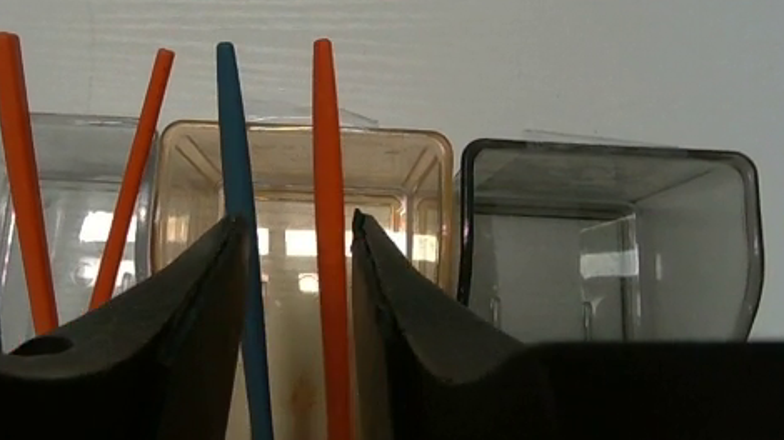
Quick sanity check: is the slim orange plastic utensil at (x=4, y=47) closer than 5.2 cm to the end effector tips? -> no
